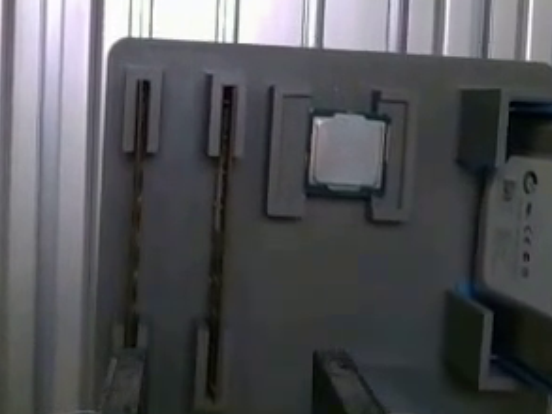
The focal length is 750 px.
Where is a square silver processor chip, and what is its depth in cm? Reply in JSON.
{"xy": [347, 162], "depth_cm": 32.3}
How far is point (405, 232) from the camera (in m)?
0.34
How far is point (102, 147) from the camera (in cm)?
33.1
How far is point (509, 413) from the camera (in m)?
0.35
